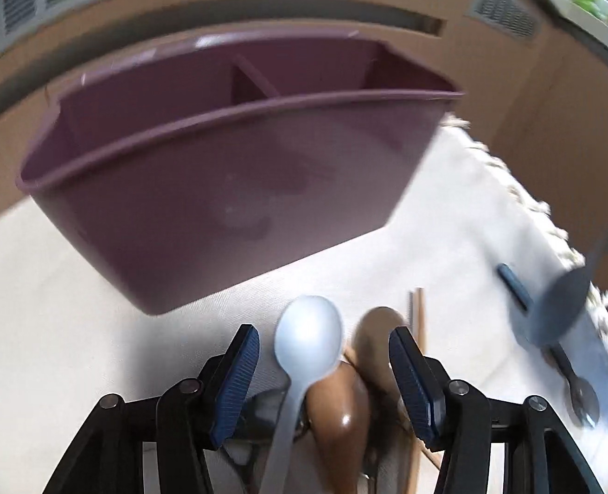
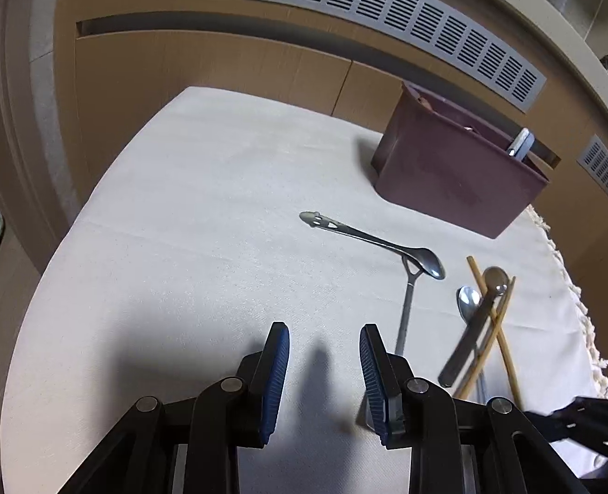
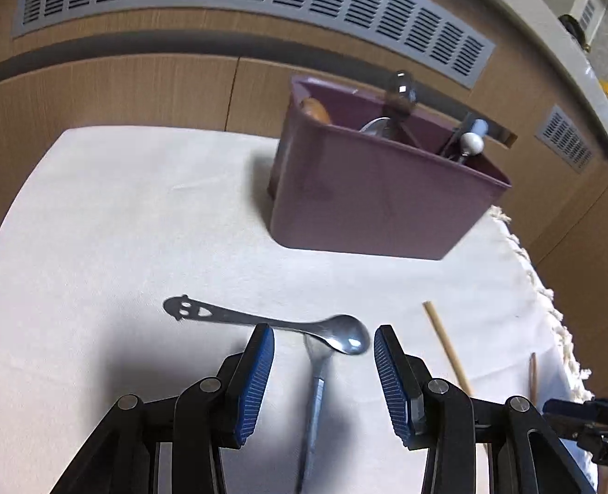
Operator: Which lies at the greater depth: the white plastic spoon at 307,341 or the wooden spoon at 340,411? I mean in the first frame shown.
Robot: white plastic spoon
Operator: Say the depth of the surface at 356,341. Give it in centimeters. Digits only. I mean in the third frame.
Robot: 17.9
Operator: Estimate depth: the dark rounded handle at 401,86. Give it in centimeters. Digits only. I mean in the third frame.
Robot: 20.2
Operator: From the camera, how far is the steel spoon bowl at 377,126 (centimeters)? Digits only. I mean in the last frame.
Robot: 21.1
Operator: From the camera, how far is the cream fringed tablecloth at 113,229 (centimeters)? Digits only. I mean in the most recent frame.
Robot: 18.2
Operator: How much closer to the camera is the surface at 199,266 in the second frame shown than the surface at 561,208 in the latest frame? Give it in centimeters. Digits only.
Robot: 36.4
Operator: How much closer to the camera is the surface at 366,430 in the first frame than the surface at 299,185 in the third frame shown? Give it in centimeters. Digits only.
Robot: 5.8
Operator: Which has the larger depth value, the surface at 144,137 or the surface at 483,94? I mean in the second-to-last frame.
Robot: surface at 483,94
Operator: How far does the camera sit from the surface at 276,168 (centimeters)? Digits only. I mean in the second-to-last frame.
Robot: 26.2
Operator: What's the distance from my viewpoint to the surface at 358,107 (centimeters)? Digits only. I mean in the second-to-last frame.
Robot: 36.7
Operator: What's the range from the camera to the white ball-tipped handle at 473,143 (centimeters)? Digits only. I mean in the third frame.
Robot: 21.3
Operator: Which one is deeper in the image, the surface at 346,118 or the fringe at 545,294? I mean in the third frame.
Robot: fringe at 545,294
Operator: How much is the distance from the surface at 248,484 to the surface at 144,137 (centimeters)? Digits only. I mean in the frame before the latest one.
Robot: 30.3
